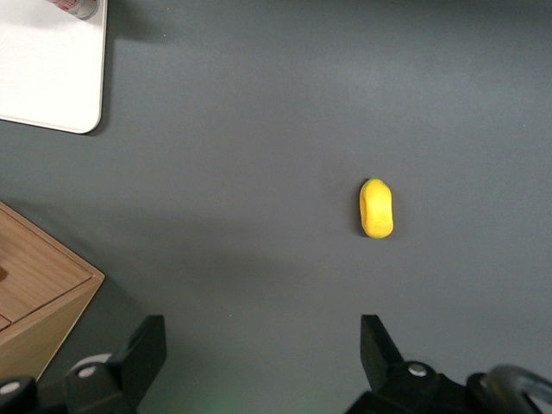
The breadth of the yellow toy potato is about 1.7 in.
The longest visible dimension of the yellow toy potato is 3.3 in.
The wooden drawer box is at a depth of 18.1 in.
